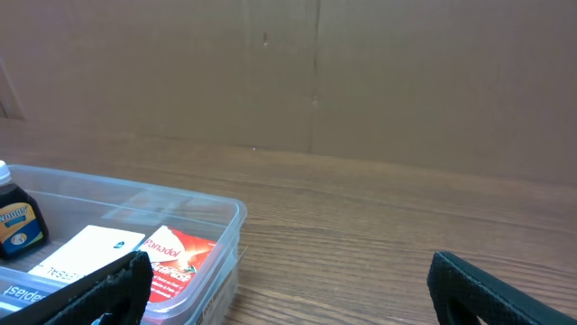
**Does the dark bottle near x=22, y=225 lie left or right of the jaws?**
left

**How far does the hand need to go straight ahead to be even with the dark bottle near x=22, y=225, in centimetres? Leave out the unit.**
20.3

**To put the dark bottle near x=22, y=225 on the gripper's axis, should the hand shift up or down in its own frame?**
down

